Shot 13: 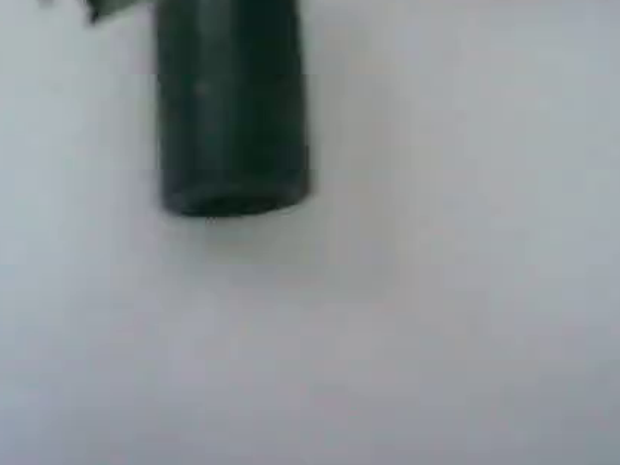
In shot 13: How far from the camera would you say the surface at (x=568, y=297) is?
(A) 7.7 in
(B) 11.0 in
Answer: A
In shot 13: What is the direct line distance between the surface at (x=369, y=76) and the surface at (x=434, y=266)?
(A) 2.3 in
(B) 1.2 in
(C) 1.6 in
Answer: A
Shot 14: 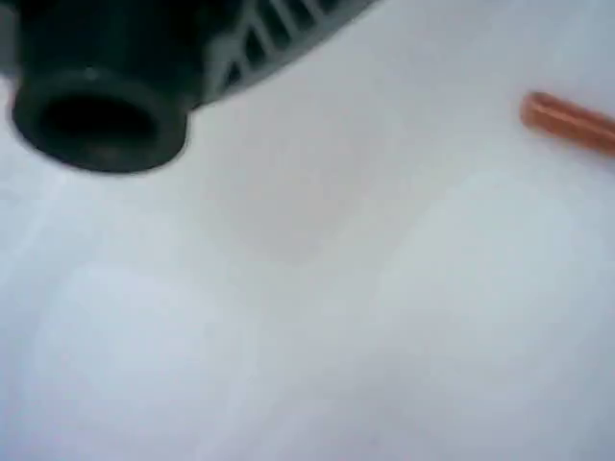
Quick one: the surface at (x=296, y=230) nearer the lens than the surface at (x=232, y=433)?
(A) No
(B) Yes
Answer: A
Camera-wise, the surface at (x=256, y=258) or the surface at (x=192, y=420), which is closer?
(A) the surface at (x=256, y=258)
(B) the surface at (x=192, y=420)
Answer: B
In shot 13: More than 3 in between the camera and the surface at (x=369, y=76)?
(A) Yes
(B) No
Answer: A
